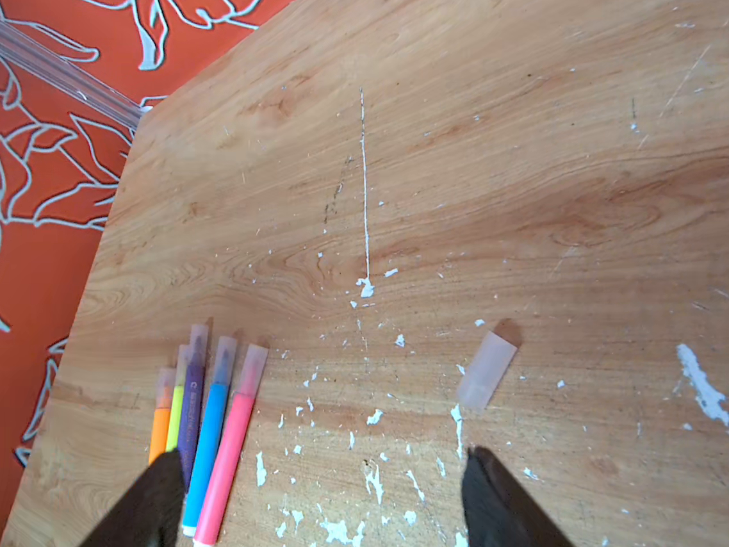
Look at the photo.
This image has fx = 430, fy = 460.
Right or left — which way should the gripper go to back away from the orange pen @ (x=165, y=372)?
right
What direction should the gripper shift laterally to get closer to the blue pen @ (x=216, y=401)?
left
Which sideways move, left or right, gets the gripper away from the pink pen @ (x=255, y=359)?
right
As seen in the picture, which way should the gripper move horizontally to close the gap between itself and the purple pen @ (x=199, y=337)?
left
